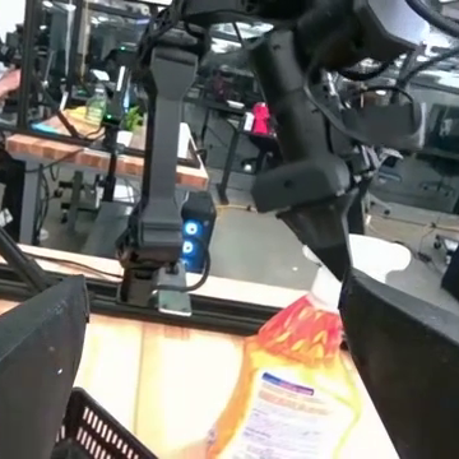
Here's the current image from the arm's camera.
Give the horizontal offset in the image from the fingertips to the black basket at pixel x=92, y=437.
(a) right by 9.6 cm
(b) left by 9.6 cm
(b) left by 9.6 cm
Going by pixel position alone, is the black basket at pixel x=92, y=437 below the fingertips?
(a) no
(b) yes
(b) yes
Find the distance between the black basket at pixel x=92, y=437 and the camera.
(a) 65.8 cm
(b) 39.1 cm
(b) 39.1 cm
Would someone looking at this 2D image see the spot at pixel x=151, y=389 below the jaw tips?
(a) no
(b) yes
(b) yes
